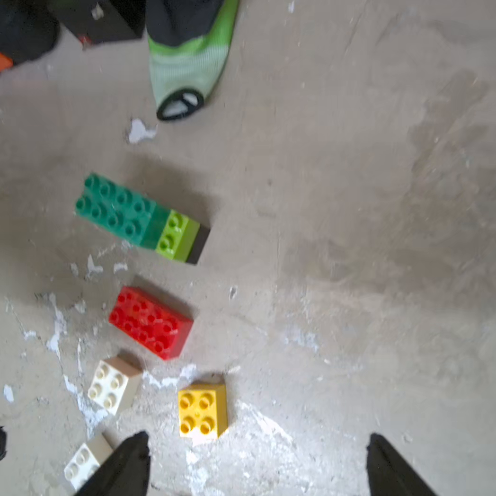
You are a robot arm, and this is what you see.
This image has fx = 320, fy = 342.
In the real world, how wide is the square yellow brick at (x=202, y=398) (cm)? Around 3.5 centimeters across.
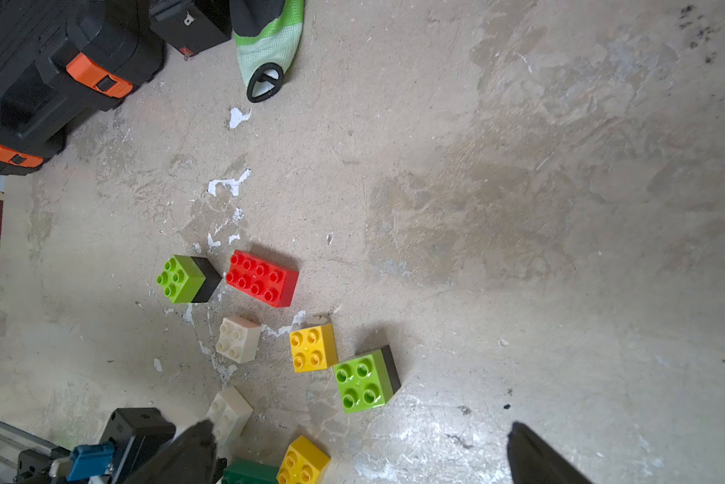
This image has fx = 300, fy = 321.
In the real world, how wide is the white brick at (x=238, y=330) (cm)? Around 3.7 centimeters across.
